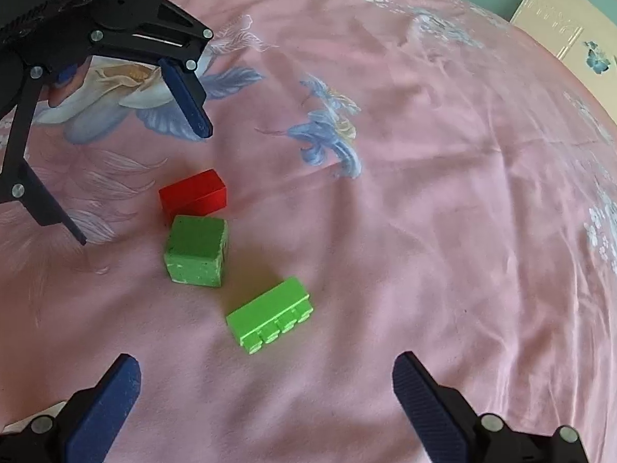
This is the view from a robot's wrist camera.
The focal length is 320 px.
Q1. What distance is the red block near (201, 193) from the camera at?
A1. Roughly 19.0 centimetres from the viewpoint.

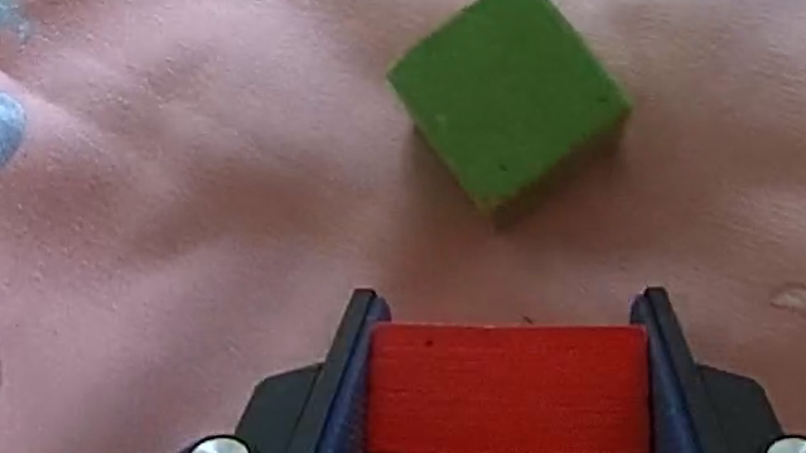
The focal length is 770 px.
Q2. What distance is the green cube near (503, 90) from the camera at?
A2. Roughly 12.1 centimetres from the viewpoint.

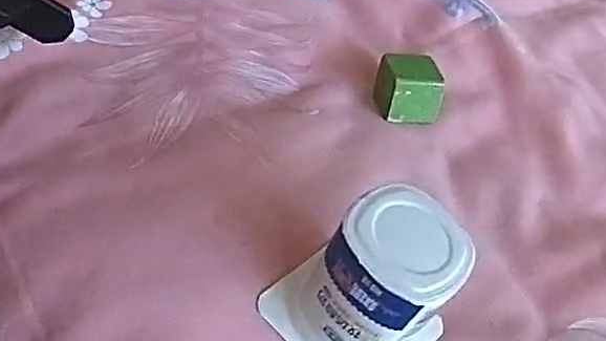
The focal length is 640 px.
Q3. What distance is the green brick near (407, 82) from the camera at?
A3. Roughly 33.4 centimetres from the viewpoint.

